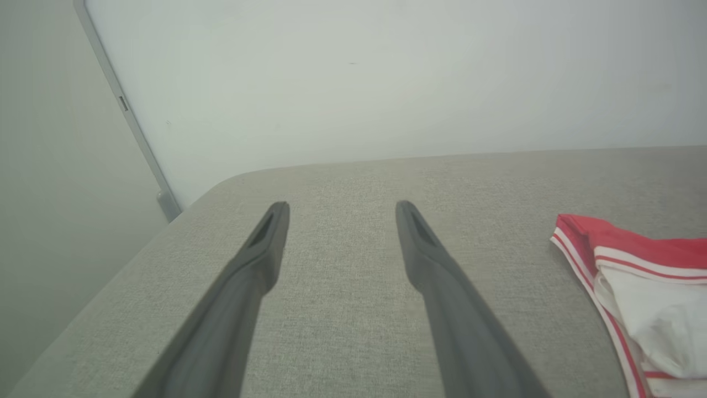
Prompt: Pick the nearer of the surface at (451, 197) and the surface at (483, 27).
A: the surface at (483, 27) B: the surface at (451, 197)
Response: B

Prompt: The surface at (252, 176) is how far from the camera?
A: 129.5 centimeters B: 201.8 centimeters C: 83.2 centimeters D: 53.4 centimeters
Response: D

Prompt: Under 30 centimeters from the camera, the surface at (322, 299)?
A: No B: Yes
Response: B

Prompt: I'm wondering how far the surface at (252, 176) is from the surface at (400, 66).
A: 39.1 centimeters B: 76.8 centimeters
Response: A

